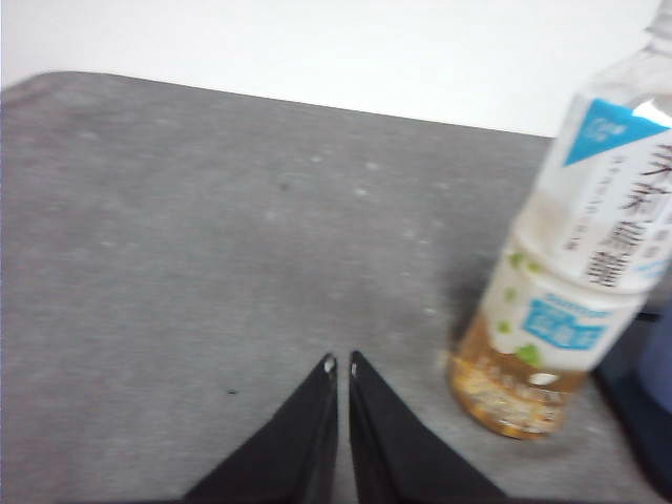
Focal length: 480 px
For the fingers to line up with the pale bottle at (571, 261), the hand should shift 9.3 centimeters to the right.
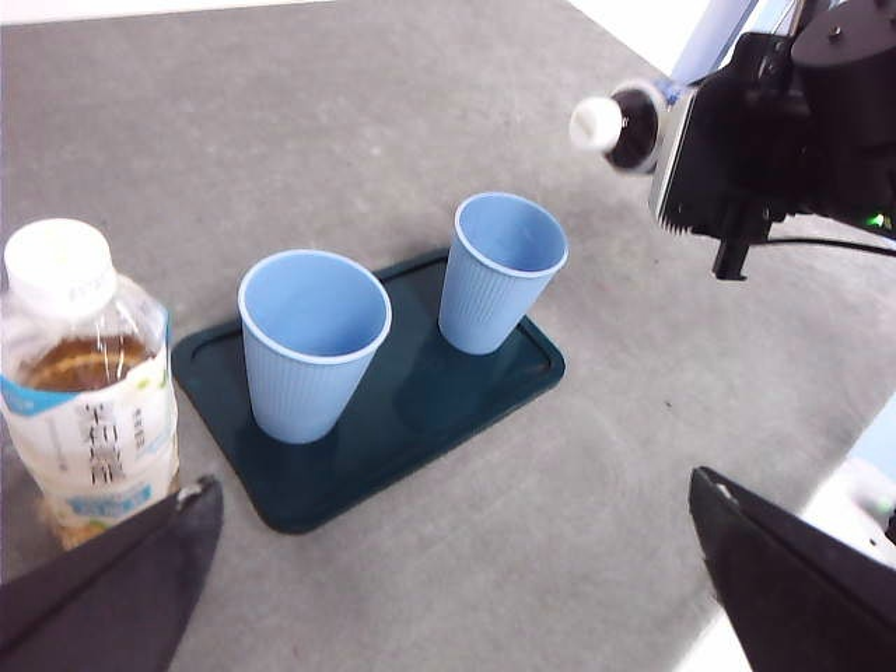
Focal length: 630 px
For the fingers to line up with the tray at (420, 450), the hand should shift 2.7 centimeters to the left.
